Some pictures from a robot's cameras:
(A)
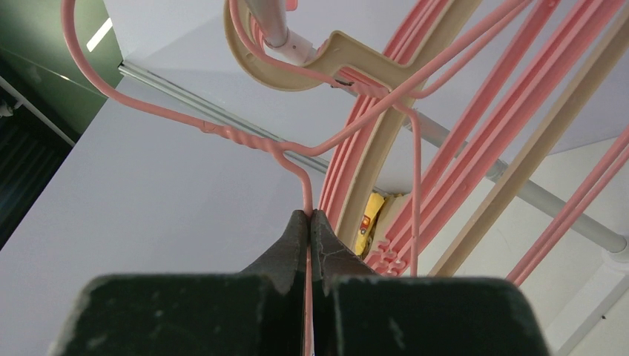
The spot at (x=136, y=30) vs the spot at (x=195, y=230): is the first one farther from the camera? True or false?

False.

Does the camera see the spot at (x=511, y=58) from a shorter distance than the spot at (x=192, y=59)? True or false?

True.

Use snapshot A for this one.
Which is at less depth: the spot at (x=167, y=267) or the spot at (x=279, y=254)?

The spot at (x=279, y=254) is the nearer one.

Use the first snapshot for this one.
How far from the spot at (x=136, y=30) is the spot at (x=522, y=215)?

roughly 36.6 inches

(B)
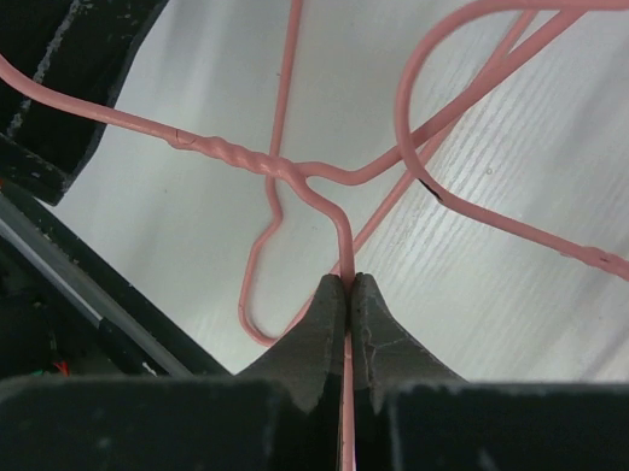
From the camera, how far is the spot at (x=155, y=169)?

The camera is 12.9 inches from the spot at (x=155, y=169).

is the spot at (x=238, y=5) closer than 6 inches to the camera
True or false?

False.

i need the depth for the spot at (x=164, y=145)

Looks like 12.5 inches.

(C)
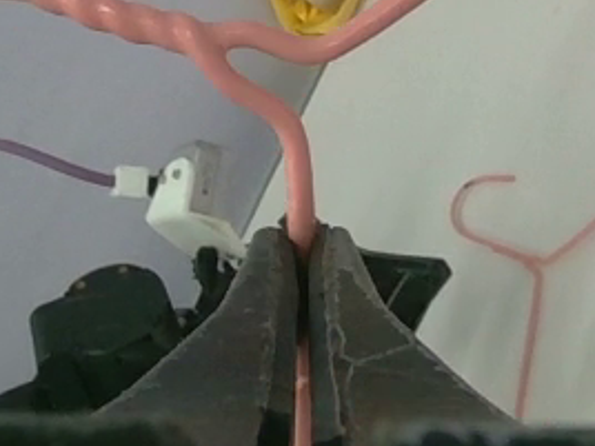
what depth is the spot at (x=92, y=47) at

34.7 inches.

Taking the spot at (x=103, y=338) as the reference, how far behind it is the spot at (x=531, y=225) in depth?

My estimate is 10.3 inches.

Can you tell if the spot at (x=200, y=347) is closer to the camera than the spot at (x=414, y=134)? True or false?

True.

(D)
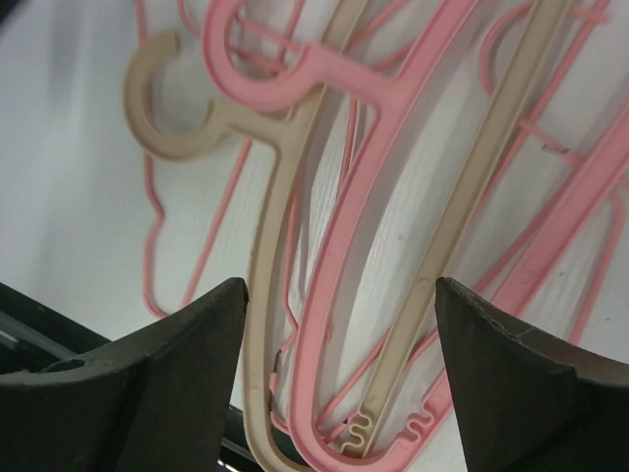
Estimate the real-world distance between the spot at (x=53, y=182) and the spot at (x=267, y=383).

I'd say 8.9 inches.

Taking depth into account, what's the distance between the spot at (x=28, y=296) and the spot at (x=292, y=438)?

roughly 10.0 inches

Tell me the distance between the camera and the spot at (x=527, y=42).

The camera is 8.0 inches from the spot at (x=527, y=42).

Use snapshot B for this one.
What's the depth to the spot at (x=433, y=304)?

About 9.6 inches from the camera.

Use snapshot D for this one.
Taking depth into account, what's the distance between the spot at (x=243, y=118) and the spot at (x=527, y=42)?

roughly 6.3 inches

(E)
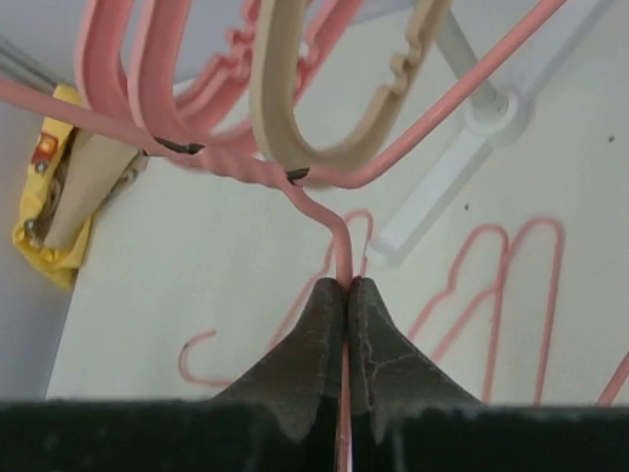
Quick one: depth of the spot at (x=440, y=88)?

26.0 inches from the camera.

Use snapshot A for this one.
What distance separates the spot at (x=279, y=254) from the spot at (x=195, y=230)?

I'd say 34.2 inches.

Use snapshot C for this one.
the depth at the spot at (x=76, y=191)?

About 35.7 inches.

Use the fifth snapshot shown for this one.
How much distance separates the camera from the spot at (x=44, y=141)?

Estimated at 35.1 inches.

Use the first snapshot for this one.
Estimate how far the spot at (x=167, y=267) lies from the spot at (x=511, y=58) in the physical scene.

34.4 inches

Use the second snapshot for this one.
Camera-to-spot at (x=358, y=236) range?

10.1 inches or so.

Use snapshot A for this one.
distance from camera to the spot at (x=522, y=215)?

Close to 23.8 inches.

